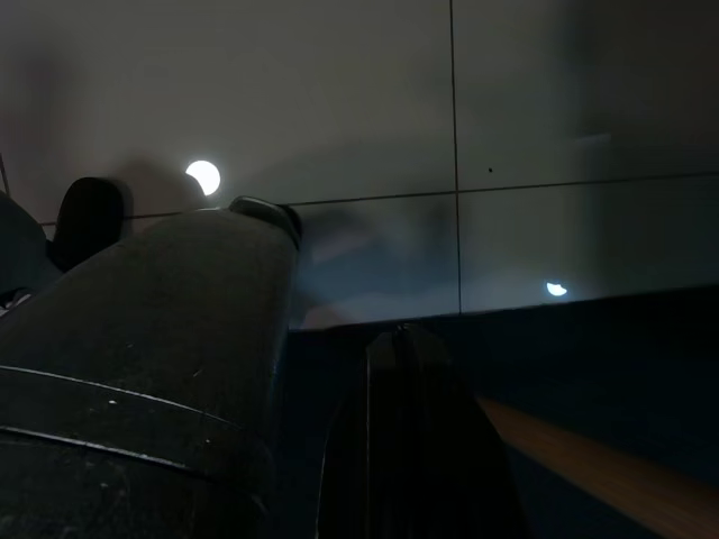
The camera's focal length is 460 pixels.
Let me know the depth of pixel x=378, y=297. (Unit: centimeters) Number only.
61.9
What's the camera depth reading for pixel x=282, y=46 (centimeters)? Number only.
54.6
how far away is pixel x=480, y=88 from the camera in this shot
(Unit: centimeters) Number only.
59.2
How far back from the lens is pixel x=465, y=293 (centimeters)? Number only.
63.9
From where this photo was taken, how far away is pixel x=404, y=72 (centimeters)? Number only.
57.5
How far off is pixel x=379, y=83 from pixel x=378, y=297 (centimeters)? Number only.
27.5
